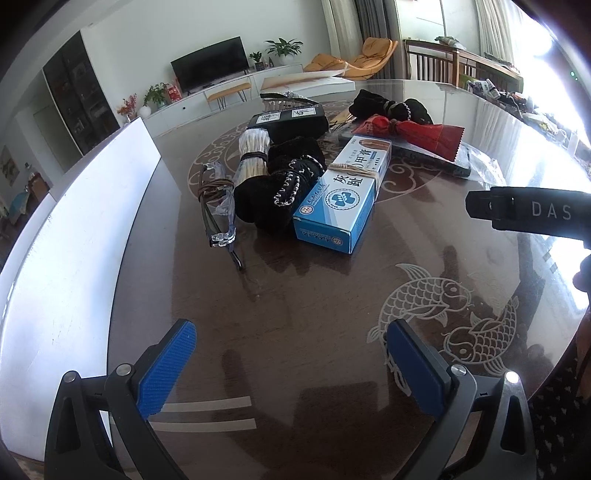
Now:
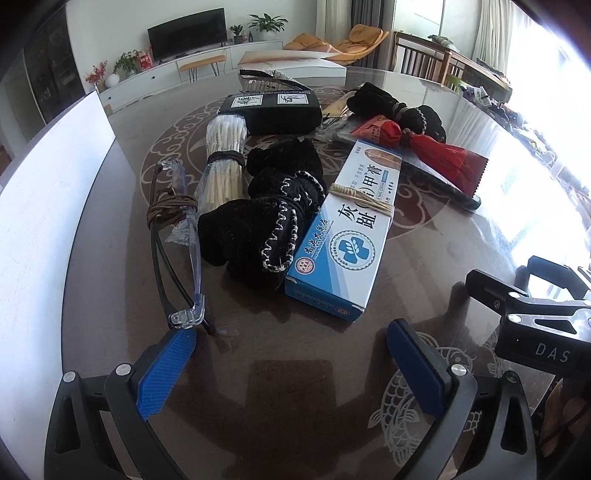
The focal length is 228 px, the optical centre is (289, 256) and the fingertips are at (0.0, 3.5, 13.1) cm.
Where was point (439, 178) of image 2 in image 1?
[424, 153]
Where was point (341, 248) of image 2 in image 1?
[333, 198]
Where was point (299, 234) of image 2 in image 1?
[302, 190]
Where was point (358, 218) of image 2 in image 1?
[349, 181]
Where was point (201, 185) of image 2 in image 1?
[237, 176]
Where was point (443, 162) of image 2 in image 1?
[423, 138]
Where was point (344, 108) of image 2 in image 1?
[349, 114]
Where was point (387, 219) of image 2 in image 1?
[371, 180]
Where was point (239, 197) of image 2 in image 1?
[262, 175]
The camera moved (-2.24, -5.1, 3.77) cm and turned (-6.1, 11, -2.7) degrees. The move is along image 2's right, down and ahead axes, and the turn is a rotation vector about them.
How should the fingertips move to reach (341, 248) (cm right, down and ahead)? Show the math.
In image 1: (333, 198)
Lens distortion: small
Corrected for the turn = (333, 198) rotated by (6.1, -11, 2.7) degrees = (293, 174)
Disparity in y = 174 - 248 = -74 px
Pixels from centre = 174 - 256 = -82 px
Depth = (focal length · move down - pixels from centre · move ahead) / disparity = (228 · (-5.1) - (-82) · 3.77) / (-74) = (-1162.8 - (-309.14)) / (-74) = -853.66 / (-74) = 11.5 cm
Right of the camera = (x - centre x) · depth / focal length = (341 - 289) · 11.5 / 228 = 2.6 cm
Down from the camera = (y - centre y) · depth / focal length = (248 - 256) · 11.5 / 228 = -0.4 cm
Offset = (right, down, depth) - fingertips = (2.6, -0.4, 11.5) - (0.0, 3.5, 13.1) = (2.6, -3.9, -1.6) cm
Between the fingers? no
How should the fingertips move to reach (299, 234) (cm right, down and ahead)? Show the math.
In image 1: (302, 190)
Lens distortion: small
Corrected for the turn = (302, 190) rotated by (6.1, -11, 2.7) degrees = (262, 162)
Disparity in y = 162 - 234 = -72 px
Pixels from centre = 162 - 256 = -94 px
Depth = (focal length · move down - pixels from centre · move ahead) / disparity = (228 · (-5.1) - (-94) · 3.77) / (-72) = (-1162.8 - (-354.38)) / (-72) = -808.42 / (-72) = 11.2 cm
Right of the camera = (x - centre x) · depth / focal length = (299 - 289) · 11.2 / 228 = 0.5 cm
Down from the camera = (y - centre y) · depth / focal length = (234 - 256) · 11.2 / 228 = -1.1 cm
Offset = (right, down, depth) - fingertips = (0.5, -1.1, 11.2) - (0.0, 3.5, 13.1) = (0.5, -4.6, -1.9) cm
Between the fingers? no
